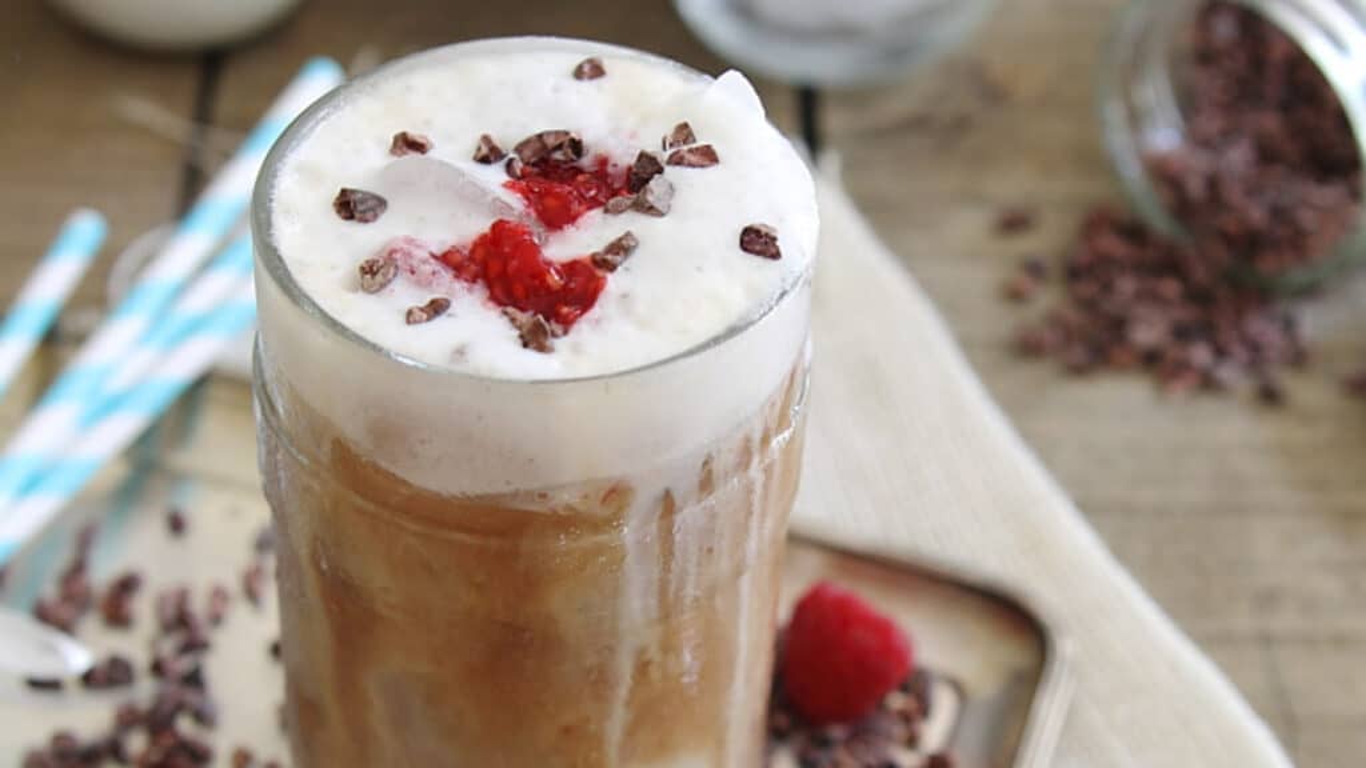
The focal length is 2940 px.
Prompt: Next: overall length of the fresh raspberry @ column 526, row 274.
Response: 0.8 inches

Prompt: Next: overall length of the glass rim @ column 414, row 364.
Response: 3.1 inches

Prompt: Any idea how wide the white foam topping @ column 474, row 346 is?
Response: 3.1 inches

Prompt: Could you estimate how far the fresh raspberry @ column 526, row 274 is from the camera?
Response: 16.2 inches

